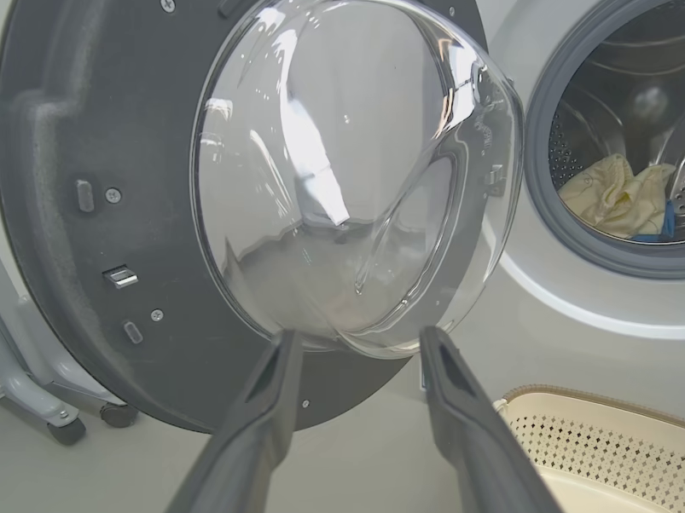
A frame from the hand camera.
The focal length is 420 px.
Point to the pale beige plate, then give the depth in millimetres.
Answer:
I can't find the pale beige plate in this picture.
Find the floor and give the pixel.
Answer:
x=20, y=495
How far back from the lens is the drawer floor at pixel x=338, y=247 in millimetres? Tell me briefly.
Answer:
I can't spot any drawer floor.
